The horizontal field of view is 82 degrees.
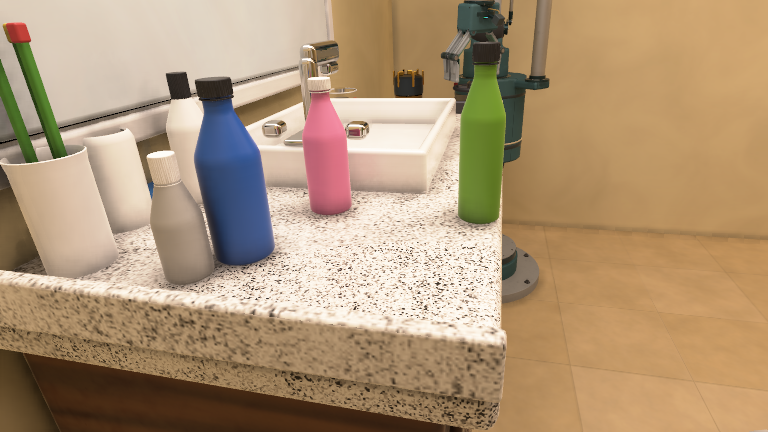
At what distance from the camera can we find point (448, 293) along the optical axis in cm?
47.5

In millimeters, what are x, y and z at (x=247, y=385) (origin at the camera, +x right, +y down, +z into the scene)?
(-127, 157, 410)

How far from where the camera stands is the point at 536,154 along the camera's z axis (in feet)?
8.246

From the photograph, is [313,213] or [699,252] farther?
[699,252]

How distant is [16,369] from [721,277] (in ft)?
8.440

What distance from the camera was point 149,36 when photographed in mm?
708

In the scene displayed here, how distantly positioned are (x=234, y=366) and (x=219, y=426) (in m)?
0.179

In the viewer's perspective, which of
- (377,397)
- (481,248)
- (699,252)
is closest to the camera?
(377,397)

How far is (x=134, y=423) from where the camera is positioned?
0.570 metres

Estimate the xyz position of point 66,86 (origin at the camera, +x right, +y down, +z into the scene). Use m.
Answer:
(-0.415, -0.169, 0.577)

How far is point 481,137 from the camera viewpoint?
574 millimetres

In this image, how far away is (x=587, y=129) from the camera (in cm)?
239.5

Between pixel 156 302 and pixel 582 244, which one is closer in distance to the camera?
pixel 156 302

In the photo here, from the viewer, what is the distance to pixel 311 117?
2.068 feet

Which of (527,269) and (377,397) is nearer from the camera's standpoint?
(377,397)

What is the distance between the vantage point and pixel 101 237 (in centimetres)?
55.0

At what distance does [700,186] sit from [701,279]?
58.0 cm

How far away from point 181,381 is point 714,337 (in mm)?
1959

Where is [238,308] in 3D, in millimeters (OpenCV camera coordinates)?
(-120, 76, 364)

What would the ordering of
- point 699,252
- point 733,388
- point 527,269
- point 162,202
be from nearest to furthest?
point 162,202 < point 733,388 < point 527,269 < point 699,252

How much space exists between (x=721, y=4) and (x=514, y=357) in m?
1.886

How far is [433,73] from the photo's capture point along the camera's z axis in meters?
2.470

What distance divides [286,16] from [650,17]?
1870 mm
